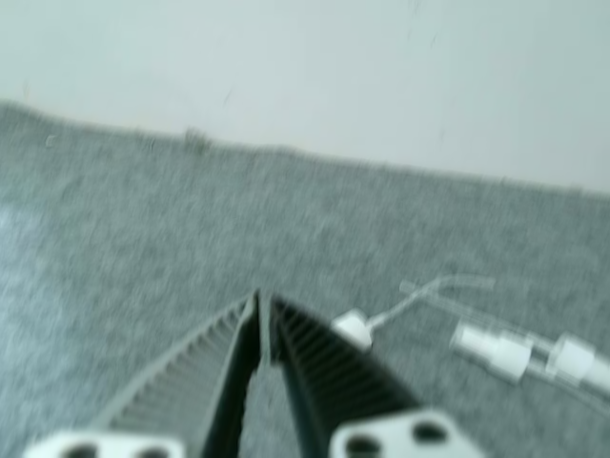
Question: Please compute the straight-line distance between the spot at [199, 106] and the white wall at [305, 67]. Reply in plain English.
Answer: About 145 millimeters, straight-line.

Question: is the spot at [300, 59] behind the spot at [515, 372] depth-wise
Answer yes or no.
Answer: yes

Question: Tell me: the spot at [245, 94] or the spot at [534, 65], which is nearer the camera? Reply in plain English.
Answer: The spot at [534, 65], I think.

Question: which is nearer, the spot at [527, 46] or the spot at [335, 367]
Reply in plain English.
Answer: Going with the spot at [335, 367].

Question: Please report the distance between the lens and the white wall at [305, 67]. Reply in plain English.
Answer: Roughly 483 millimeters from the viewpoint.

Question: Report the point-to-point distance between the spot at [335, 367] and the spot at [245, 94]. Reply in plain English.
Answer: I'd say 468 millimeters.

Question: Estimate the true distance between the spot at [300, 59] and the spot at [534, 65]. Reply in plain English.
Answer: 240 millimeters

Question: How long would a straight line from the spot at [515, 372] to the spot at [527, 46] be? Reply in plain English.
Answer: ~320 millimeters

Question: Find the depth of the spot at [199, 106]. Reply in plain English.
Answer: Somewhere near 540 millimeters.

